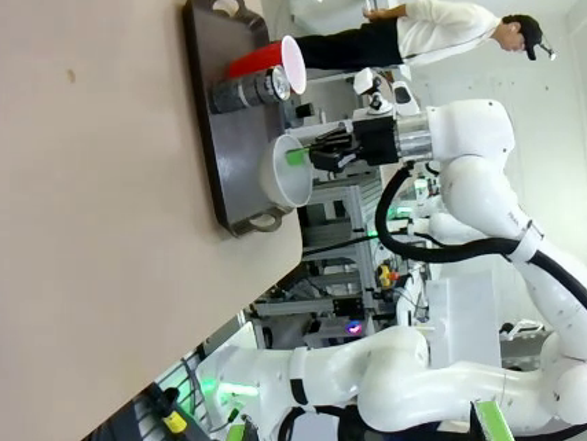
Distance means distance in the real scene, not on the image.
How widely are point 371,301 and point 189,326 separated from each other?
134.8cm

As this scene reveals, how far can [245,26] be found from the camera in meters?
0.884

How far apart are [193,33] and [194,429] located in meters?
0.609

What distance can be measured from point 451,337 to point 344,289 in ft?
1.861

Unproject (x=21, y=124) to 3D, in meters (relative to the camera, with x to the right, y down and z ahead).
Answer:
(-0.286, -0.103, 0.465)

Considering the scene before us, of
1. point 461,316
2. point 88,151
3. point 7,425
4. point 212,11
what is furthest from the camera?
point 461,316

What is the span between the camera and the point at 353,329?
6.908 ft

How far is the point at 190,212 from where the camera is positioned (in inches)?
29.52

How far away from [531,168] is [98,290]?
4293mm

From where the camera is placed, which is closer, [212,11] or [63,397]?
[63,397]

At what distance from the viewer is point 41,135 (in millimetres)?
491

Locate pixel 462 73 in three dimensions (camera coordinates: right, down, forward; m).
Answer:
(1.505, -1.346, 4.196)

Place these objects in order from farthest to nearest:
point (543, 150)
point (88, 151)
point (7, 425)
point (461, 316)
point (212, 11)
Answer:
1. point (543, 150)
2. point (461, 316)
3. point (212, 11)
4. point (88, 151)
5. point (7, 425)

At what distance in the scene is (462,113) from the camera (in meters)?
0.663

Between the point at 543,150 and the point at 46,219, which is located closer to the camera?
the point at 46,219

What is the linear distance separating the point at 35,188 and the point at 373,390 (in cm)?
55.9

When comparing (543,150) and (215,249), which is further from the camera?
(543,150)

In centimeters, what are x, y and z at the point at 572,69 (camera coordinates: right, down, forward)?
(249.9, -141.1, 389.2)

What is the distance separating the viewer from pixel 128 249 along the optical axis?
607mm

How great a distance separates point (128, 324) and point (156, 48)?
1.302ft

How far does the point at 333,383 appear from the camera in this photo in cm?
80.7

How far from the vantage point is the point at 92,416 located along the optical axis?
1.617 feet

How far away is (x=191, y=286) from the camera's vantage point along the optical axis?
0.727 meters
